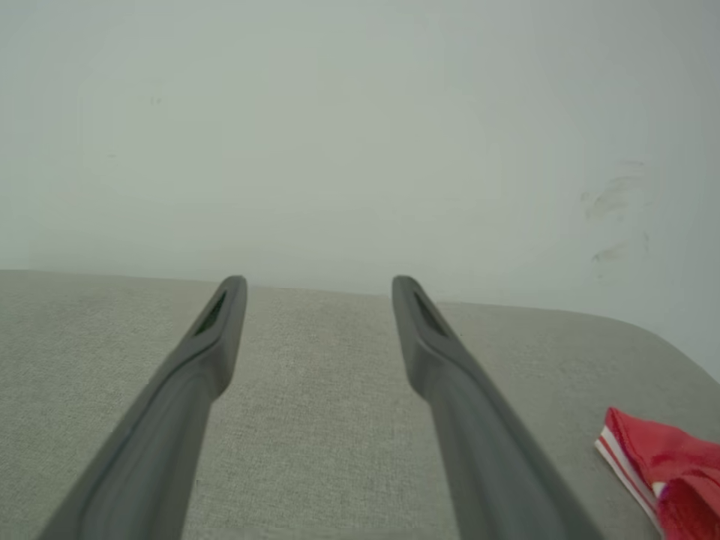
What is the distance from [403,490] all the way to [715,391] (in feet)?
1.083

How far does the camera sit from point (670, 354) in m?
0.424

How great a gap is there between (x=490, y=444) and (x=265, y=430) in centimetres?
23.7

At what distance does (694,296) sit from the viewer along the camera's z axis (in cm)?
63.8

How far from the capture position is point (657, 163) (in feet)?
1.858

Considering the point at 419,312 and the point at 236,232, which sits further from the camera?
the point at 236,232

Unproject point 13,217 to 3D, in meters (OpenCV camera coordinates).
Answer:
(-0.748, -0.113, 0.694)

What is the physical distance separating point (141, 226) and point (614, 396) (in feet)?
2.466

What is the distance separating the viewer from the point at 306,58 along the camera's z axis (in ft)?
1.777

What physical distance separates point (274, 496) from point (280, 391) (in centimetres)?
9.0

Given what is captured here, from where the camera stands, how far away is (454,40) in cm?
52.3

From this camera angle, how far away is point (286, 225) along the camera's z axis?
0.646m

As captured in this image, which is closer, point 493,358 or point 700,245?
point 493,358

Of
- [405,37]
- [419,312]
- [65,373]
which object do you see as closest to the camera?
[419,312]

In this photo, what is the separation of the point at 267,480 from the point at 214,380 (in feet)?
0.618

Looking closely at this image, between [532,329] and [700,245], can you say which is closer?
[532,329]

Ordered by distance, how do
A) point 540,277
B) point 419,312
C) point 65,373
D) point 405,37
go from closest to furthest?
point 419,312, point 65,373, point 405,37, point 540,277

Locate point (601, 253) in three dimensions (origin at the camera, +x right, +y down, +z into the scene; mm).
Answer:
(379, -27, 624)

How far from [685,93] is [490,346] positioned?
46.3cm

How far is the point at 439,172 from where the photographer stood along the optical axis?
59.4cm

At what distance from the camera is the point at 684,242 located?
1.990ft

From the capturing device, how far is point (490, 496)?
0.059 metres

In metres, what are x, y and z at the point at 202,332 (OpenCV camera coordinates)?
(-0.037, 0.015, 0.084)
